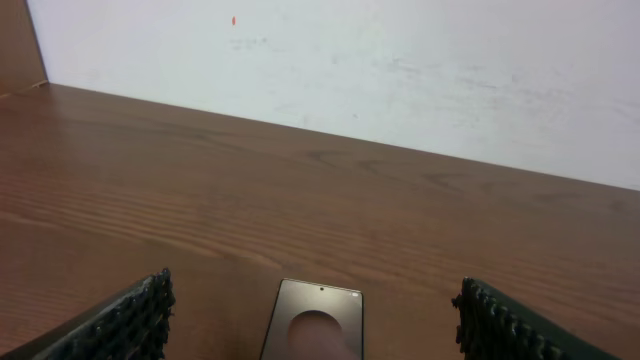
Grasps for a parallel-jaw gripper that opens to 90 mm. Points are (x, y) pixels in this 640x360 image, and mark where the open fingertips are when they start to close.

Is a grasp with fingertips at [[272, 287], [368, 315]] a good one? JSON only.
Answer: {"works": true}

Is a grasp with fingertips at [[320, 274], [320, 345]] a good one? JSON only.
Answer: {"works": true}

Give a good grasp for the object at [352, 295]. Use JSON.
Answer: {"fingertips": [[315, 330], [321, 282]]}

